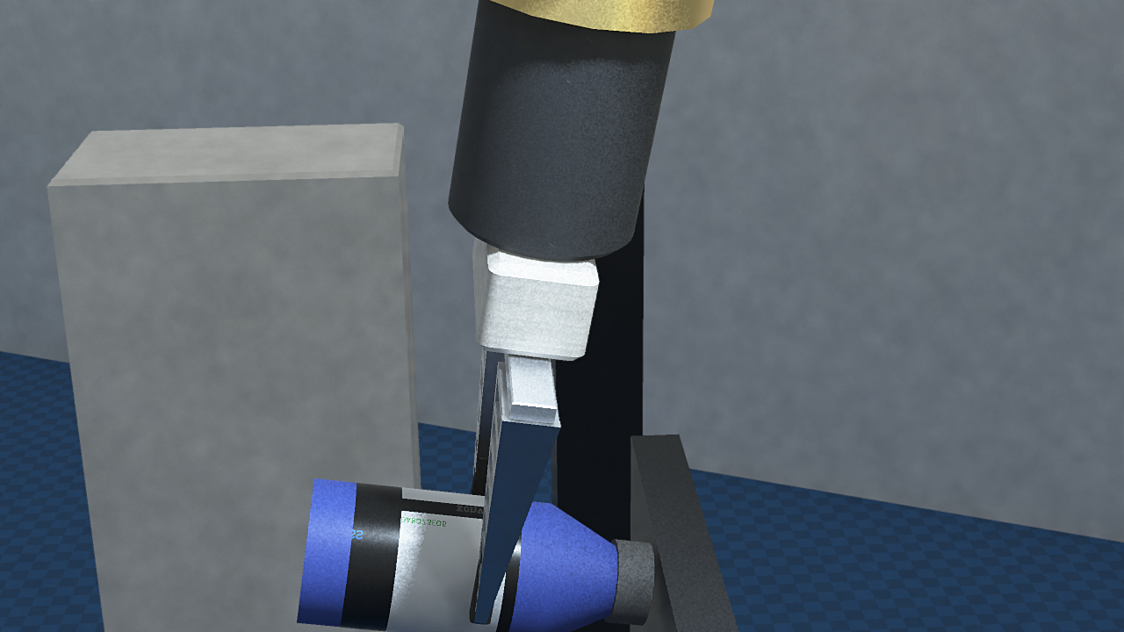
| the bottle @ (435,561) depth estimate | 0.56 meters |
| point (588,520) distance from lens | 1.38 meters |
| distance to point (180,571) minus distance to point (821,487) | -1.33 meters |
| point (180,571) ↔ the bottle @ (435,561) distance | 0.77 meters |
